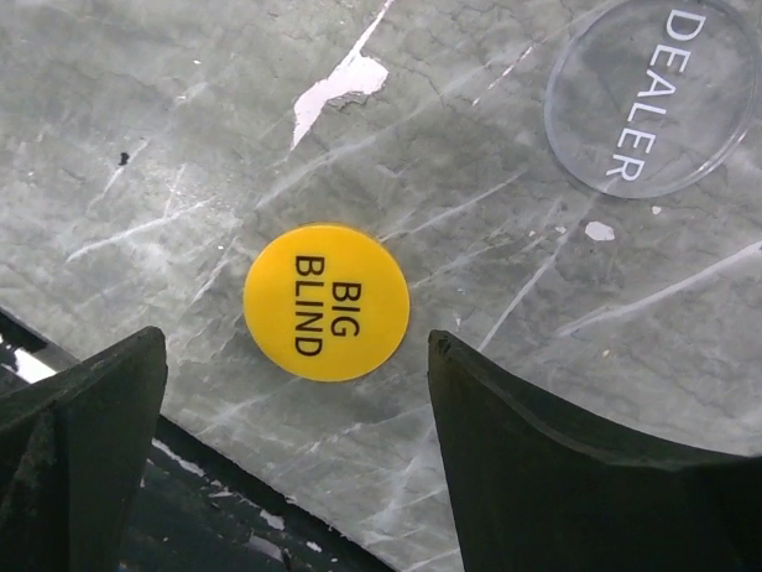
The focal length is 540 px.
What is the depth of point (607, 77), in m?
0.136
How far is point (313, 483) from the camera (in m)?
0.188
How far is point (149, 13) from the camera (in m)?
0.147
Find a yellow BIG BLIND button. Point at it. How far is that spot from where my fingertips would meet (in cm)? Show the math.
Where the fingertips would meet: at (294, 340), depth: about 14.9 cm
Yellow BIG BLIND button: at (325, 302), depth: about 16.0 cm
Forward = object depth - fingertip depth = 16.0 - 14.9 = 1.1 cm
Right of the fingertips: about 0.9 cm
Down from the fingertips: about -1.0 cm
Straight-line distance = sqrt(forward^2 + right^2 + down^2) = sqrt(1.1^2 + 0.9^2 + (-1.0)^2) = 1.7 cm
